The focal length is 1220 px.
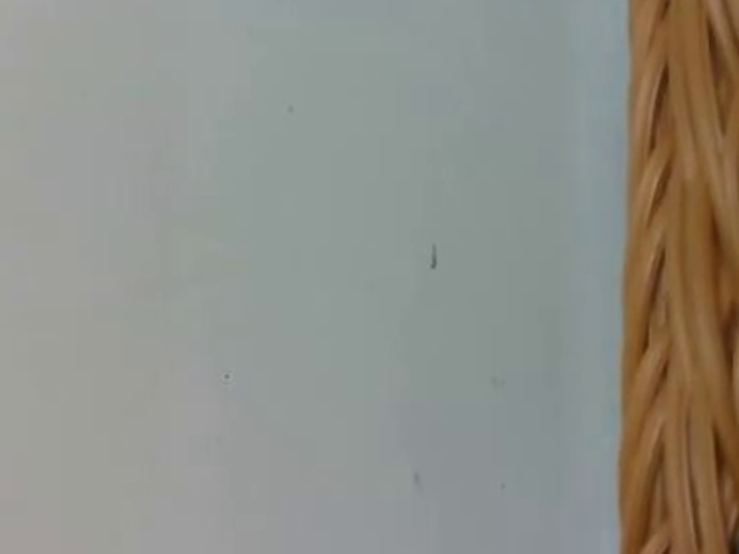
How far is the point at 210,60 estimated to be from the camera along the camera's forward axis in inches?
12.07

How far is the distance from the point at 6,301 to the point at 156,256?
0.118ft

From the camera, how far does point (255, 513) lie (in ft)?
0.965

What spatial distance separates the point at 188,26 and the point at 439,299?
0.310 feet

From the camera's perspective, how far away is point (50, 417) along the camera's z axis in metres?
0.274

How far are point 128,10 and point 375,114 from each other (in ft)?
0.225

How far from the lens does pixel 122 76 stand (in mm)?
295

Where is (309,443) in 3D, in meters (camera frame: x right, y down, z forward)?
(-0.015, 0.041, 0.303)

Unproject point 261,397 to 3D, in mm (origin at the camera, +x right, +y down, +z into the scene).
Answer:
(-26, 29, 299)

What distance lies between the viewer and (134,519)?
28.0 centimetres

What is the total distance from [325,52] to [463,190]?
0.171 ft

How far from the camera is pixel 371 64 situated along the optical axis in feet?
1.073

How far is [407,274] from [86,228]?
83 millimetres

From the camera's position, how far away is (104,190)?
0.288 metres

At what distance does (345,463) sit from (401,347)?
0.033 meters

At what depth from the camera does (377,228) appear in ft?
1.048

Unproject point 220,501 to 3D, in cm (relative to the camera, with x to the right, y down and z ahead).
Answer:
(-3.5, 5.3, 29.0)

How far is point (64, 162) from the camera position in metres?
0.284
